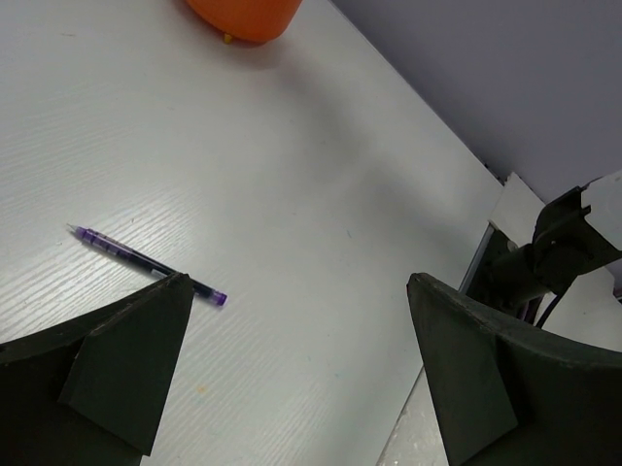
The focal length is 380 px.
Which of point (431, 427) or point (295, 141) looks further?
point (295, 141)

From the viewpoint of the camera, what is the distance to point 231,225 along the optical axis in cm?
33.3

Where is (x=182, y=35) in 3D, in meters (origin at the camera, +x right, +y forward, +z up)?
(-0.146, 0.418, 0.225)

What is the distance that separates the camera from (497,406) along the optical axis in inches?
3.05

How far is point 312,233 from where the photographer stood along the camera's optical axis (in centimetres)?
37.6

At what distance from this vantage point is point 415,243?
1.483 feet

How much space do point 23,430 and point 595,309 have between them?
739 mm

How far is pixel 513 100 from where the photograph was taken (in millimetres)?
637

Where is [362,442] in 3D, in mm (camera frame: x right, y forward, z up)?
(38, 298, -161)

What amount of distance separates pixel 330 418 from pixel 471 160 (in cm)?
50.6

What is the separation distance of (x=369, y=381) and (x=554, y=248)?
9.51 inches

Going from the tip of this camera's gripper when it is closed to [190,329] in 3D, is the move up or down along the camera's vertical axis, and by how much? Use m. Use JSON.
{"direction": "down", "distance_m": 0.049}

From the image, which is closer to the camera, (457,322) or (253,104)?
(457,322)

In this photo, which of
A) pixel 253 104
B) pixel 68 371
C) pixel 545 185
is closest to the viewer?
pixel 68 371

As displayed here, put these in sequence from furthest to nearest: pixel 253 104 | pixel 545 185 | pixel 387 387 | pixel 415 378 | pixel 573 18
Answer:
pixel 545 185 > pixel 573 18 > pixel 253 104 > pixel 415 378 > pixel 387 387

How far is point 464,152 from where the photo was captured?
0.637 m

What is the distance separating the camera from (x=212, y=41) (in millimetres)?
439

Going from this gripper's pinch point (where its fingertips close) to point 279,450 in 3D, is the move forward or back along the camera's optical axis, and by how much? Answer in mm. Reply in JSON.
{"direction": "forward", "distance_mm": 115}

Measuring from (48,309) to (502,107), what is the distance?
69.9 centimetres

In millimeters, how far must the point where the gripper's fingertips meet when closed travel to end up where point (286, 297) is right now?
181

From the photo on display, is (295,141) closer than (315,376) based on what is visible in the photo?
No

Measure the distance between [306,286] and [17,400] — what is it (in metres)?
0.283

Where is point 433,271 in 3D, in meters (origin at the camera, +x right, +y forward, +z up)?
(0.141, 0.446, -0.038)

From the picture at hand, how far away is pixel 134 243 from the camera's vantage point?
0.923 ft

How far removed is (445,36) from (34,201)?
0.650 meters

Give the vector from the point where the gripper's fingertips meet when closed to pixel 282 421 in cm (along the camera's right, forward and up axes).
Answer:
(-1.7, 12.6, -11.7)

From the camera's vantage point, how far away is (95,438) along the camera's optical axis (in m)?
0.085
